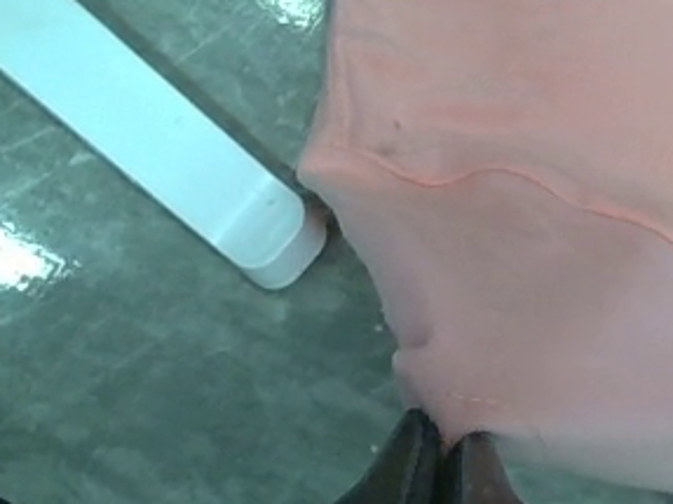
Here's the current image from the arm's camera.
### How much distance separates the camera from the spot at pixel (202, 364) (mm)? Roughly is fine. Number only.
320

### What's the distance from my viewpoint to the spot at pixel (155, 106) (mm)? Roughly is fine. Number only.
287

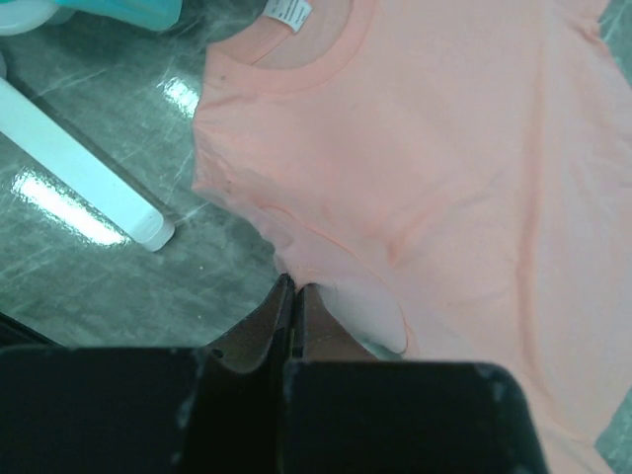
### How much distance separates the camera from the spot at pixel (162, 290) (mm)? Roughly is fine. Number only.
332

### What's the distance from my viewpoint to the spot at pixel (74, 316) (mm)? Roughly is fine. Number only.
316

